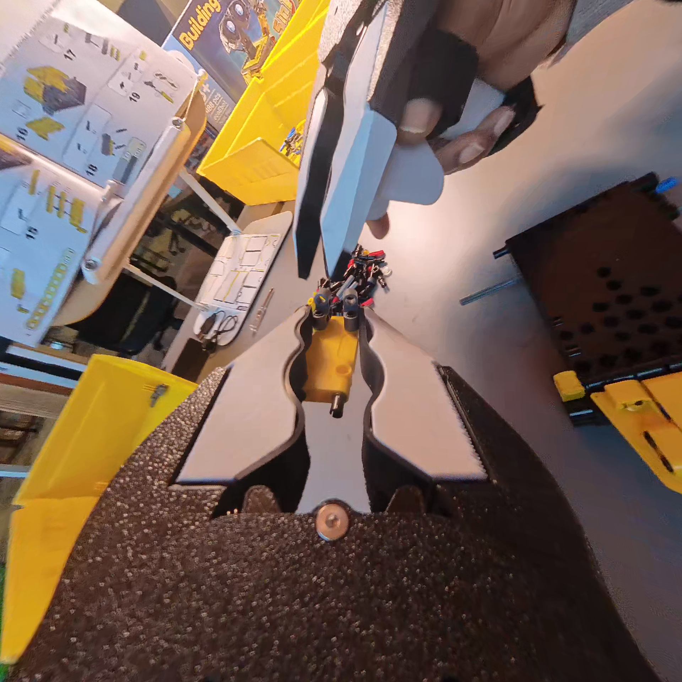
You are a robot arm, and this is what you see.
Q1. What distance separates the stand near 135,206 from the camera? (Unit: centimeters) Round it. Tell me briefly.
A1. About 31 centimetres from the camera.

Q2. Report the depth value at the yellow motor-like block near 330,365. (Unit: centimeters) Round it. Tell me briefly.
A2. It's about 12 centimetres away.

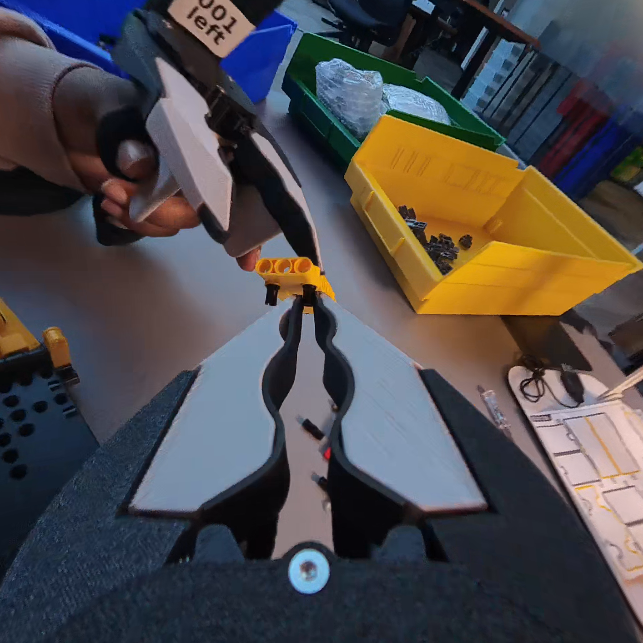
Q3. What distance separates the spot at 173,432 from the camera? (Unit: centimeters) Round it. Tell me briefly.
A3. About 8 centimetres from the camera.

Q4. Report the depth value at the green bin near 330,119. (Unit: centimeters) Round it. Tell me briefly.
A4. It's about 49 centimetres away.

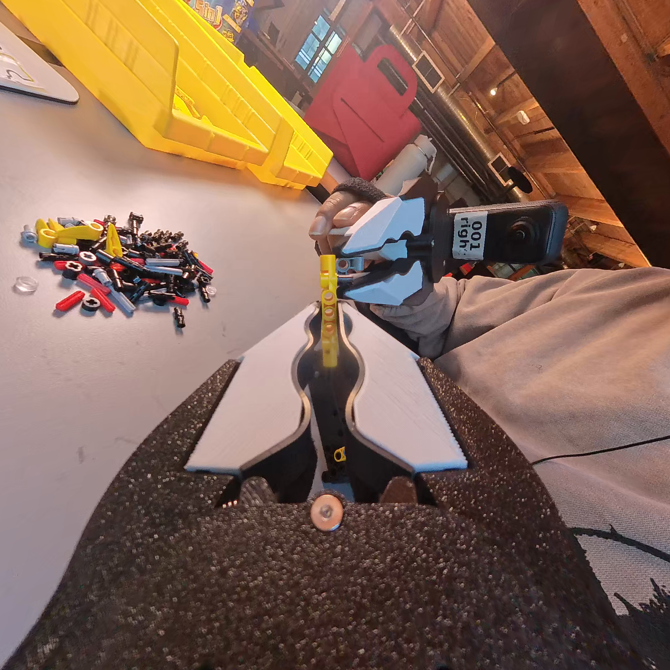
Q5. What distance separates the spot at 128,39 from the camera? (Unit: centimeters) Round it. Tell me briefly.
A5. About 26 centimetres from the camera.

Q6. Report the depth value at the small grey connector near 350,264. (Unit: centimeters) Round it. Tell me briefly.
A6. It's about 15 centimetres away.

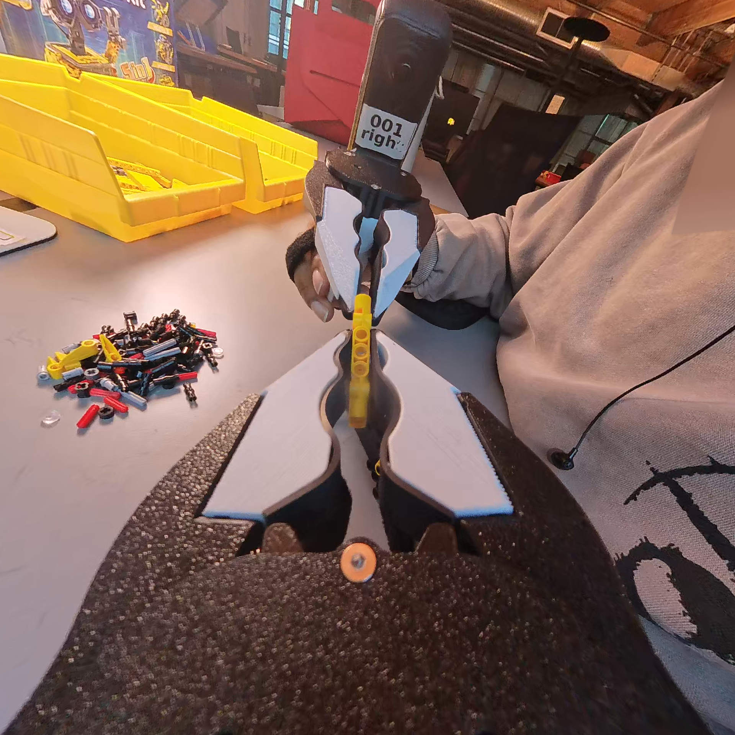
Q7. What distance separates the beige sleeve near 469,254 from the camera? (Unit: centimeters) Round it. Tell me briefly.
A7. About 36 centimetres from the camera.

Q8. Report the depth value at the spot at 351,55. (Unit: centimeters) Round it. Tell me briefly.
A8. It's about 82 centimetres away.

